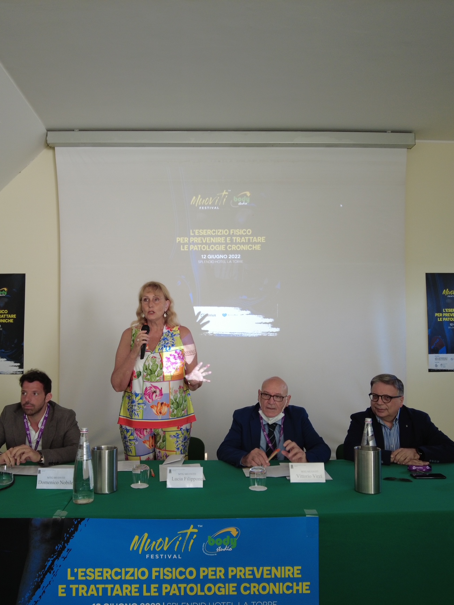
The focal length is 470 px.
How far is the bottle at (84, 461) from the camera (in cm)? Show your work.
Edge pixels: (85, 428), (83, 503)
True size ≈ 31.7 cm
Size in the image = √((85 - 83)² + (503 - 428)²) = 75 px
Depth = focal length · true size / size in the image = 470 · 31.7 / 75 = 198.7 cm
